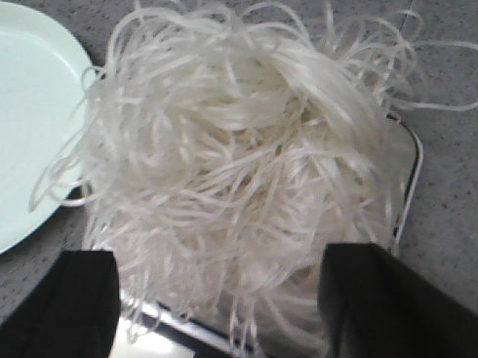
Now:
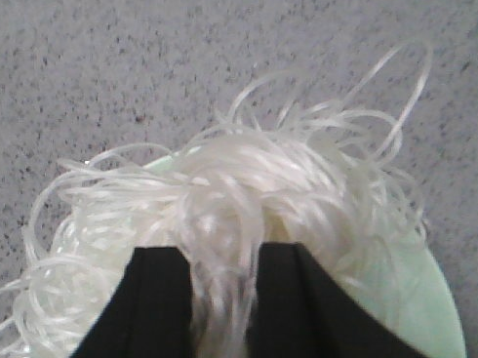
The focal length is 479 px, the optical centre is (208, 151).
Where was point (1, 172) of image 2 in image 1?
out of view
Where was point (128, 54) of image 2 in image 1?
out of view
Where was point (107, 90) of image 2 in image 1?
out of view
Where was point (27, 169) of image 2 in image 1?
out of view
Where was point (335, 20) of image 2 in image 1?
out of view
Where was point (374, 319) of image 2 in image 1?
on the gripper
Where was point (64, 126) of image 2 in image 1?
out of view
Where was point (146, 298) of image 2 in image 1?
on the gripper
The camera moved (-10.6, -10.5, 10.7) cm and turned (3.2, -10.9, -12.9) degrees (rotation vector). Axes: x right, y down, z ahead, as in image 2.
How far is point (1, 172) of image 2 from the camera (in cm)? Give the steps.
Match in image 1: out of view, so can't triangulate
Estimated depth ≈ 28.0 cm
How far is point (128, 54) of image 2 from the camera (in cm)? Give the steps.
Match in image 1: out of view, so can't triangulate
Estimated depth ≈ 31.5 cm
